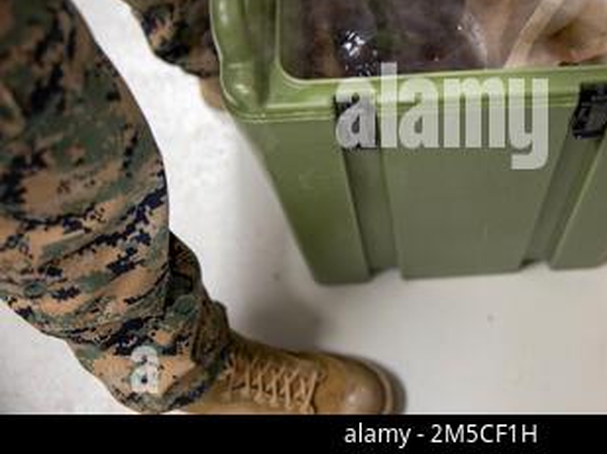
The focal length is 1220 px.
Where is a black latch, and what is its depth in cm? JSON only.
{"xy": [594, 111], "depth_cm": 105.1}
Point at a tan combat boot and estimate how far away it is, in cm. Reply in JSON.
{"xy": [293, 384], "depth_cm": 131.4}
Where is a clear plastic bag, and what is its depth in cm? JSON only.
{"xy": [541, 6], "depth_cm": 108.7}
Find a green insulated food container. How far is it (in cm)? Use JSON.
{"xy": [472, 179], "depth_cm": 114.9}
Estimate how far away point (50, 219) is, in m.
0.928
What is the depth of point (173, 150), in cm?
149.2
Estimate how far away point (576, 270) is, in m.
1.419
